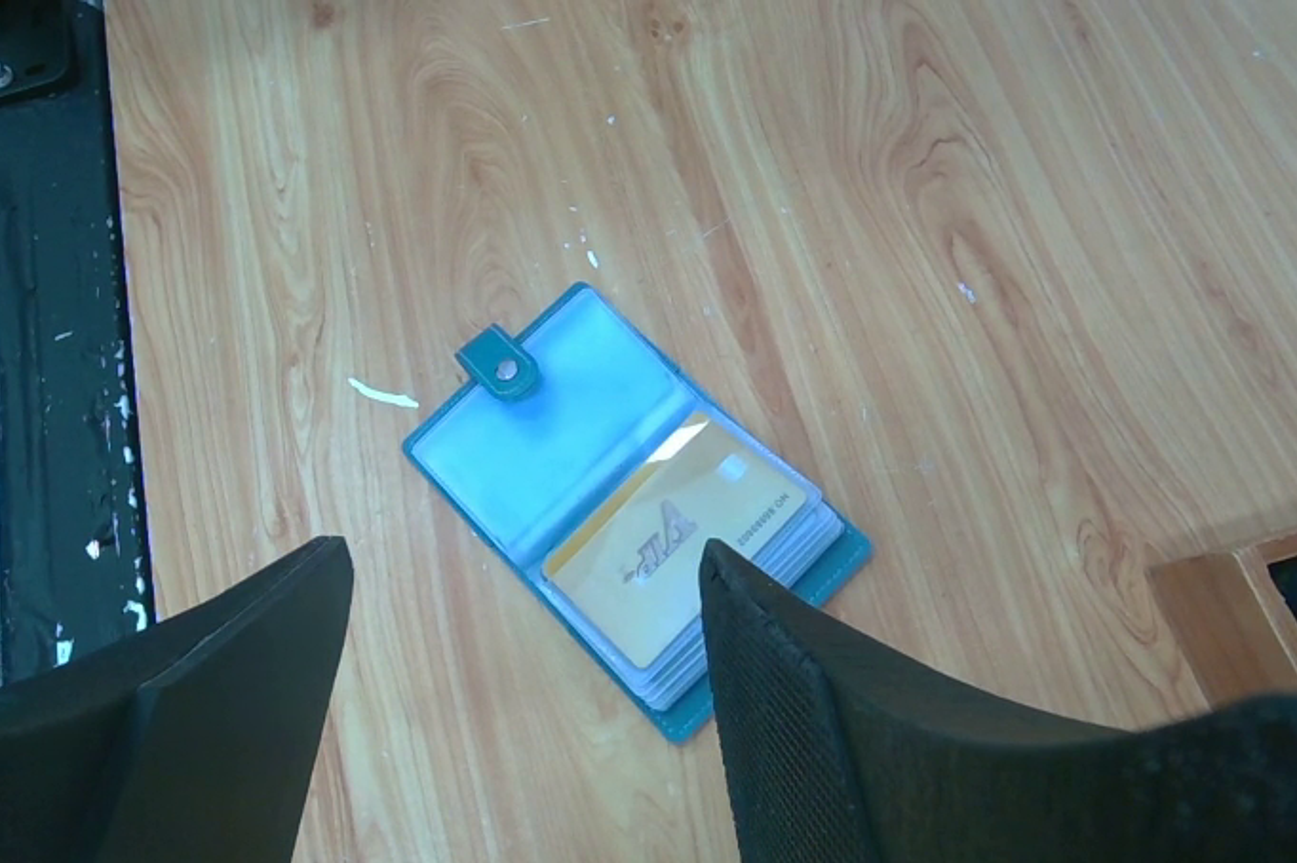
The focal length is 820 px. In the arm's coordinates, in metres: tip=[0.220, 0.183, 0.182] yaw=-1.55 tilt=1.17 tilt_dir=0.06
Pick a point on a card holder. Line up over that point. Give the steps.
Card holder: pixel (541, 445)
Spot straight below the gripper: (571, 629)
Error right in the image: about -0.012 m
Error up in the image: about 0.070 m
Image right, in the arm's axes = (cos(yaw), sin(yaw)) = (cos(-1.55), sin(-1.55)) = (0.021, -1.000)
Image up, in the arm's axes = (-sin(yaw), cos(yaw)) = (1.000, 0.021)
Move = error right * image right + error up * image up = -0.012 * (0.021, -1.000) + 0.070 * (1.000, 0.021) = (0.070, 0.013) m
Target = tip + move = (0.220, 0.183) + (0.070, 0.013) = (0.290, 0.196) m
Distance to move = sqrt(0.070^2 + 0.013^2) = 0.071 m
Lined up before the move (within 0.02 m)? 0.071 >= 0.02, so no
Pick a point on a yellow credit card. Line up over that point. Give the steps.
Yellow credit card: pixel (708, 493)
Spot straight below the gripper: (571, 629)
Error right in the image: about 0.051 m
Error up in the image: about 0.048 m
Image right, in the arm's axes = (cos(yaw), sin(yaw)) = (cos(-1.55), sin(-1.55)) = (0.021, -1.000)
Image up, in the arm's axes = (-sin(yaw), cos(yaw)) = (1.000, 0.021)
Move = error right * image right + error up * image up = 0.051 * (0.021, -1.000) + 0.048 * (1.000, 0.021) = (0.049, -0.050) m
Target = tip + move = (0.220, 0.183) + (0.049, -0.050) = (0.269, 0.133) m
Distance to move = sqrt(0.049^2 + (-0.050)^2) = 0.070 m
Lined up before the move (within 0.02 m)? 0.070 >= 0.02, so no
